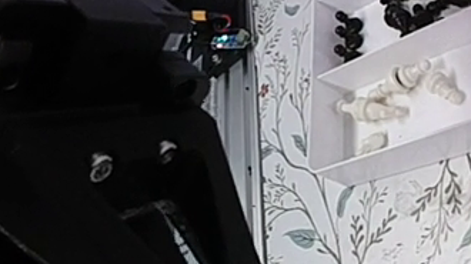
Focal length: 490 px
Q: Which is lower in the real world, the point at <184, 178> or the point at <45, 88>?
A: the point at <184, 178>
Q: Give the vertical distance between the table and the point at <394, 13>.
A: 0.7 in
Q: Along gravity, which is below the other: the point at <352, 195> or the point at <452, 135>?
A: the point at <352, 195>
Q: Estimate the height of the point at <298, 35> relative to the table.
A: 0.0 in
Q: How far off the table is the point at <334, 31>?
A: 0.7 in
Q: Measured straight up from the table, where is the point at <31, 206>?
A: 9.3 in
